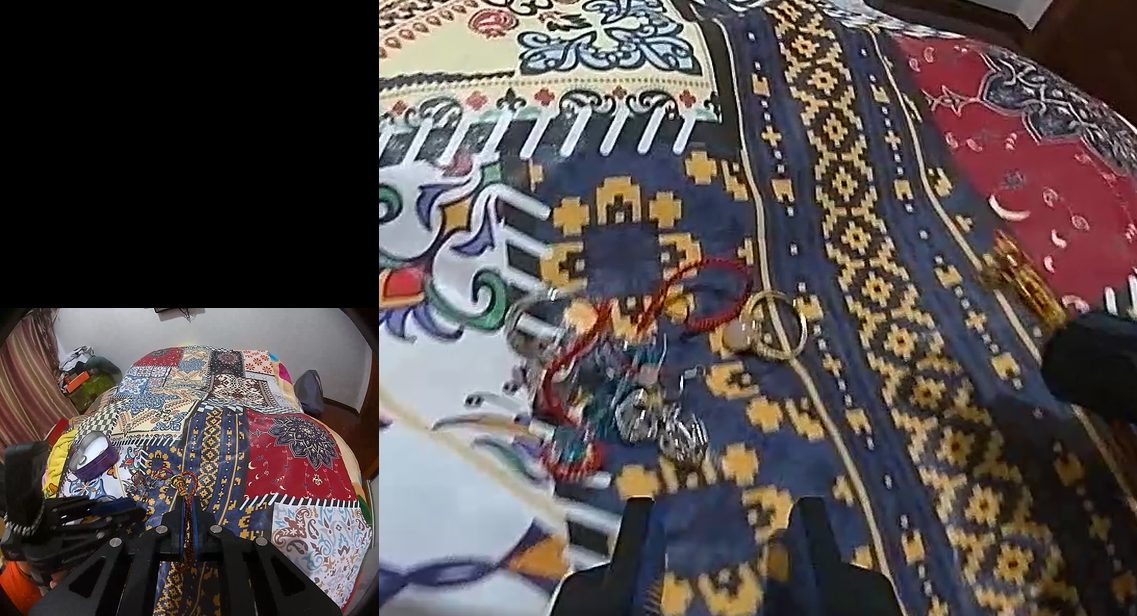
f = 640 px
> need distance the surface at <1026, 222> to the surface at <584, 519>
16.8 cm
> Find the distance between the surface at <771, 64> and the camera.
19.7 cm
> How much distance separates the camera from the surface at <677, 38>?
17.8 cm
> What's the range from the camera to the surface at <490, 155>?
14.4 cm
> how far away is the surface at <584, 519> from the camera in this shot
11.7 cm
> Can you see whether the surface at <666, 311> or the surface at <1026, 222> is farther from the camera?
the surface at <1026, 222>
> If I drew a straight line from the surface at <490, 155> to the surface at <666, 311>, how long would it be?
5.9 cm
